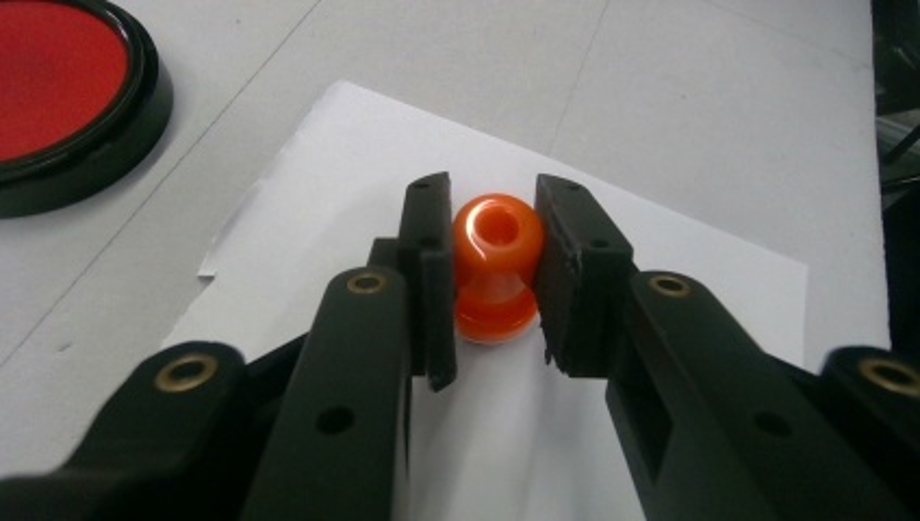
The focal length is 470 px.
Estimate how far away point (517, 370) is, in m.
0.113
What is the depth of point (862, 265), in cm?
14.3
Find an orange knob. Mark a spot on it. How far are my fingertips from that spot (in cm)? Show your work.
Where the fingertips would meet: pixel (480, 240), depth ≈ 10.8 cm
Orange knob: pixel (495, 222), depth ≈ 9.5 cm
Forward = object depth - fingertip depth = 9.5 - 10.8 = -1.3 cm
Right of the fingertips ≈ 0.2 cm
Down from the fingertips ≈ -0.3 cm
Straight-line distance = sqrt(forward^2 + right^2 + down^2) = sqrt((-1.3)^2 + 0.2^2 + (-0.3)^2) = 1.3 cm
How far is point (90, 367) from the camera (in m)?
0.101
